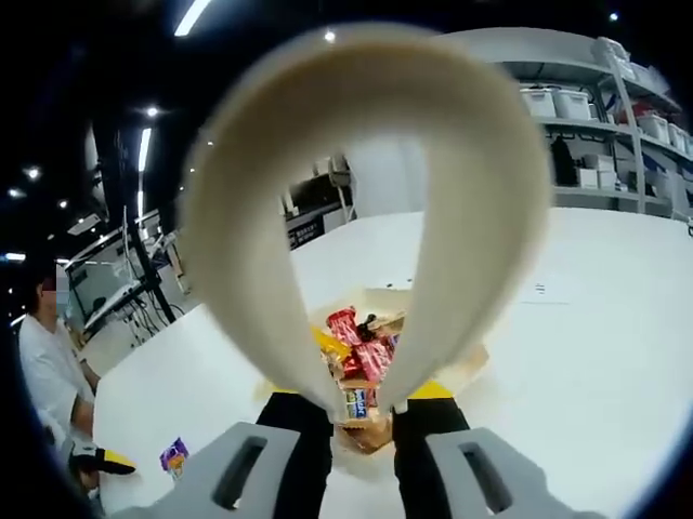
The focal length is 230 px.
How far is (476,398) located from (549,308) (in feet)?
0.524

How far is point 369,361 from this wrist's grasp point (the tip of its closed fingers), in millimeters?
54

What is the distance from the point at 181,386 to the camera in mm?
223

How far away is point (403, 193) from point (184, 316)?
2.321 m

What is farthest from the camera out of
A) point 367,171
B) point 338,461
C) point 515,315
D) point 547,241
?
point 367,171

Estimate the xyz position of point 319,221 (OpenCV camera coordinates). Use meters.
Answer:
(-0.392, -0.491, 2.285)

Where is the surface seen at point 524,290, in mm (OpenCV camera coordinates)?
(231, 30, 255)

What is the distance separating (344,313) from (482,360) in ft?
0.492

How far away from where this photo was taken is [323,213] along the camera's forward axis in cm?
231.0

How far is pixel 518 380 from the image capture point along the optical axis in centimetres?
14.7

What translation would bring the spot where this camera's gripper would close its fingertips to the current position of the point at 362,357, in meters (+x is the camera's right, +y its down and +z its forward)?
(-0.008, 0.020, 0.055)

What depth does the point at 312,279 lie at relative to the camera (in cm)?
49.1

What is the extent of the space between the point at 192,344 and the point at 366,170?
98.31 inches

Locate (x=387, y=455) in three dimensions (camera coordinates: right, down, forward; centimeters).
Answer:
(2.1, 13.7, 12.5)

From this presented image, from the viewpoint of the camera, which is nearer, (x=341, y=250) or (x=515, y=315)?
(x=515, y=315)

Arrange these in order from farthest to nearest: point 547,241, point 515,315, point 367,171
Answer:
1. point 367,171
2. point 547,241
3. point 515,315

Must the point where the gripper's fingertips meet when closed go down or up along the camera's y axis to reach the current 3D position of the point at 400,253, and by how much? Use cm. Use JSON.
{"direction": "up", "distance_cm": 9.0}

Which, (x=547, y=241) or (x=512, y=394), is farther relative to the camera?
(x=547, y=241)

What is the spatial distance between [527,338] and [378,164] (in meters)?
2.495

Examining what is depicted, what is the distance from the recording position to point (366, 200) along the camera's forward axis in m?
2.606

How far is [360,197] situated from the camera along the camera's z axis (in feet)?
8.618

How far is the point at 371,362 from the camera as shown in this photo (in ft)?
0.578

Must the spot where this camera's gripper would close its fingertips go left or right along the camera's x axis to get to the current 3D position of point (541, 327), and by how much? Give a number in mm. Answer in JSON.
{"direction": "right", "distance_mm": 193}

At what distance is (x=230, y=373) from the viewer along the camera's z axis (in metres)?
0.246

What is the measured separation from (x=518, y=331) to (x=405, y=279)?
213 millimetres

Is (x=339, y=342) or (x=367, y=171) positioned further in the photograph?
(x=367, y=171)

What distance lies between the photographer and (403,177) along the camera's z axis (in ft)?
7.499
